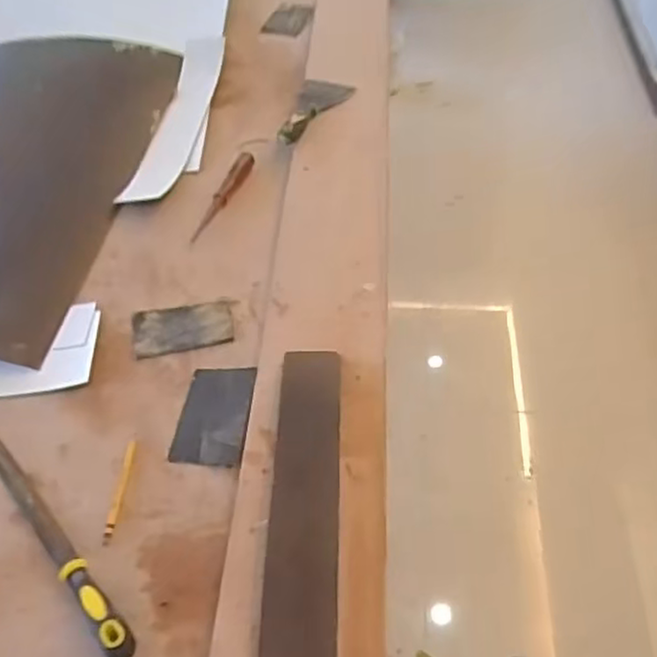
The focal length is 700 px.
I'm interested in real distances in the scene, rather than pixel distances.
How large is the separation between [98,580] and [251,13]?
1187 mm

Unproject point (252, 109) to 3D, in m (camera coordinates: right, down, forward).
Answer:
(-0.128, -0.372, 1.178)

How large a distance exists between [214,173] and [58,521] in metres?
0.572

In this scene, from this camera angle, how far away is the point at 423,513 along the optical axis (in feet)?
5.744

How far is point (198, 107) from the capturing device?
115.9cm

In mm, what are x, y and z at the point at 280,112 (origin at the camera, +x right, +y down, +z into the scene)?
(-82, -367, 1177)

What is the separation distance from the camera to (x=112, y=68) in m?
1.230

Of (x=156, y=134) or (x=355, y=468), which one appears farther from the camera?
(x=156, y=134)

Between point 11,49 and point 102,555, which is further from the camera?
point 11,49

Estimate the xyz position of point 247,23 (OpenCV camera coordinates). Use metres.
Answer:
(-0.164, -0.618, 1.404)

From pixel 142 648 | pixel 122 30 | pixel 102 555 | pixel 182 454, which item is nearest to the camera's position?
pixel 142 648

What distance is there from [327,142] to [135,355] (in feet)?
1.549

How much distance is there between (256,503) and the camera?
25.91 inches

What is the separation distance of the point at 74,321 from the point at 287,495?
0.374m

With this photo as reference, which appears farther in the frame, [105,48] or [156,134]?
[105,48]

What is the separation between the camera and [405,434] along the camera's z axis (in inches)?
71.70

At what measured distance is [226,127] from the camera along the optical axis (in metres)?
1.138

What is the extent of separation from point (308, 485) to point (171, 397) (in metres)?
0.211

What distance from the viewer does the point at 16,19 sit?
150.2 centimetres

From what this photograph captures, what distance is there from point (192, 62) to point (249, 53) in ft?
0.434

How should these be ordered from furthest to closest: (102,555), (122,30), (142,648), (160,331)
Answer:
(122,30) > (160,331) > (102,555) > (142,648)

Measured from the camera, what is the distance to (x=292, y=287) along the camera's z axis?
0.878 metres

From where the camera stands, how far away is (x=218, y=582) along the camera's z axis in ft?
2.044
